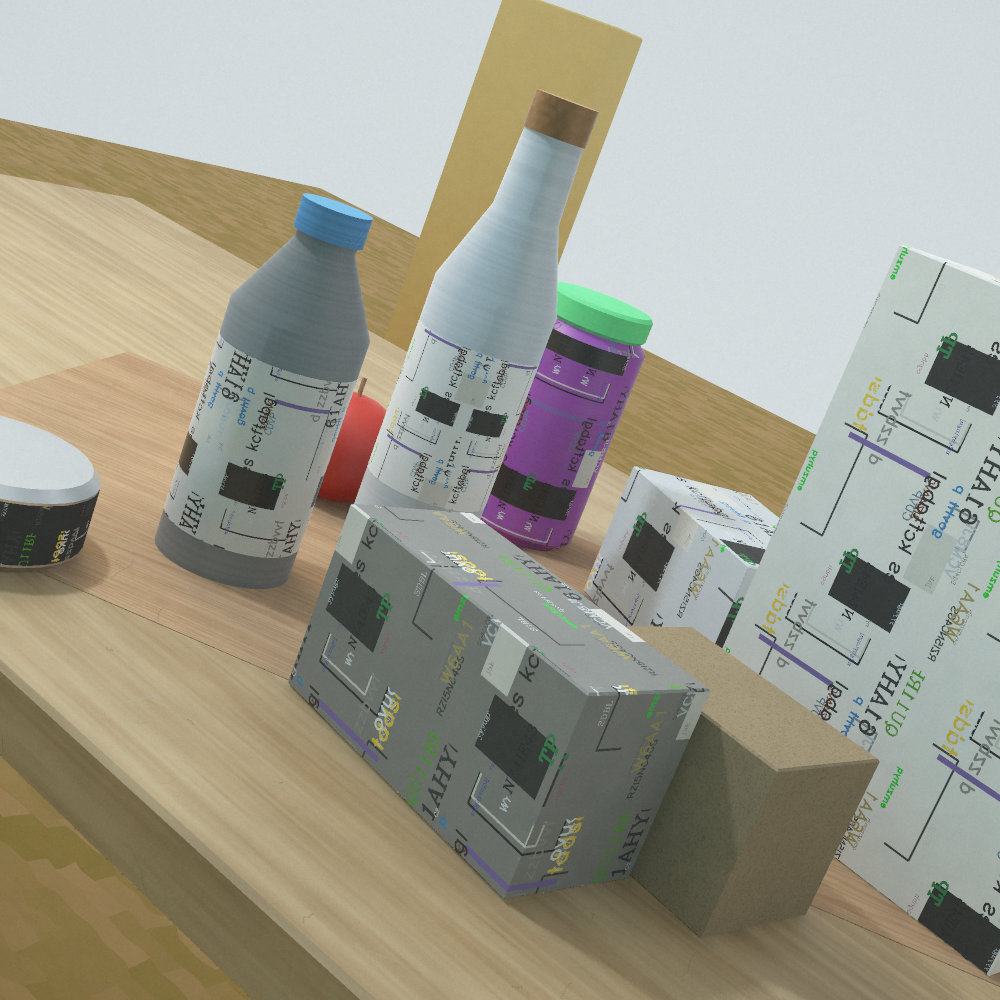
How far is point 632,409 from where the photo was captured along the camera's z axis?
4.63 meters

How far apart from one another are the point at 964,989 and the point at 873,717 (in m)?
0.10

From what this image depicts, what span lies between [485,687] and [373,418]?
29.7cm

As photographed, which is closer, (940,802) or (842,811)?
(842,811)

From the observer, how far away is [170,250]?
1.23 meters

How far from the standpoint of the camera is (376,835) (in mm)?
488

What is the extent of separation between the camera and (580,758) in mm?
470

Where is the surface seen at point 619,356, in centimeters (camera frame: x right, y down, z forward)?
(6.3, -7.5, 79.3)

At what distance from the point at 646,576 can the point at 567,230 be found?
3044 millimetres

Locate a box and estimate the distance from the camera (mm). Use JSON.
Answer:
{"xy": [494, 698], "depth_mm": 487}

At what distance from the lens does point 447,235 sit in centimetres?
381.6

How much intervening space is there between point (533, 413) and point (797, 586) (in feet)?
0.75

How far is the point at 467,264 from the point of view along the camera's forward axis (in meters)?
0.68

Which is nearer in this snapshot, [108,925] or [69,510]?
[69,510]

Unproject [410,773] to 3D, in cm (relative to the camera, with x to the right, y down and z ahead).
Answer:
(-3.0, 9.3, 51.3)

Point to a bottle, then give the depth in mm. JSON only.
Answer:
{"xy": [482, 330], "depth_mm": 677}

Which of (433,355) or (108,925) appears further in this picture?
(108,925)

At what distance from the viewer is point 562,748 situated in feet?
1.52

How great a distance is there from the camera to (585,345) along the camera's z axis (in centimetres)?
78.7
